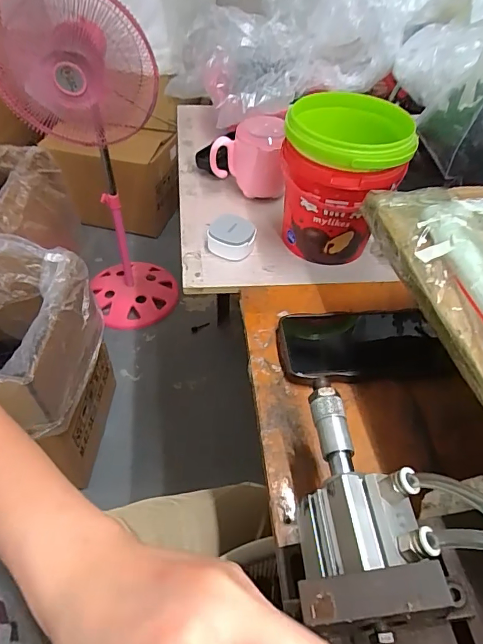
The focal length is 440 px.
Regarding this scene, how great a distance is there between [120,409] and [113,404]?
0.025 m

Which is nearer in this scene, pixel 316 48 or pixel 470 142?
pixel 470 142

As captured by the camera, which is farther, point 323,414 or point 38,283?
point 38,283

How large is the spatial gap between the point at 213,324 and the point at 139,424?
0.379 m

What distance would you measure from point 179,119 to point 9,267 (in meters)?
0.443

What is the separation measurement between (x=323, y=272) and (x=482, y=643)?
371 millimetres

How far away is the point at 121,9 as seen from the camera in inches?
32.49

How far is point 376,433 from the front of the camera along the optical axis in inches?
15.62

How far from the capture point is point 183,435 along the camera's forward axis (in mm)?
1174

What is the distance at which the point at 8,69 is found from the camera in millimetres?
889

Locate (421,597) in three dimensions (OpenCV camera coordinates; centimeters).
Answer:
(8.4, 12.9, 20.5)

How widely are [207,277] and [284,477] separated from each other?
257mm

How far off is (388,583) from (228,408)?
0.980 meters

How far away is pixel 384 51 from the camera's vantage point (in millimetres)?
642

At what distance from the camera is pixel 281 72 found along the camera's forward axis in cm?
60.4

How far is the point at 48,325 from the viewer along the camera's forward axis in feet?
2.521

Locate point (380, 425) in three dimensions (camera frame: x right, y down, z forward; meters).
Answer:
(0.126, 0.094, 0.398)

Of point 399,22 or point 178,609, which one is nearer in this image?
point 178,609

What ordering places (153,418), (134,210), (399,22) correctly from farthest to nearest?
(134,210), (153,418), (399,22)

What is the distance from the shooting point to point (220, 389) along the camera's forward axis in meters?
1.217

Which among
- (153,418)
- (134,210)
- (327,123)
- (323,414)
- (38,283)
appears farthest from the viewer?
(134,210)

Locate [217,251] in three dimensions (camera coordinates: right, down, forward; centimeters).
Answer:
(-2.8, -8.4, 52.6)

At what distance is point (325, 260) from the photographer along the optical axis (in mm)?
529
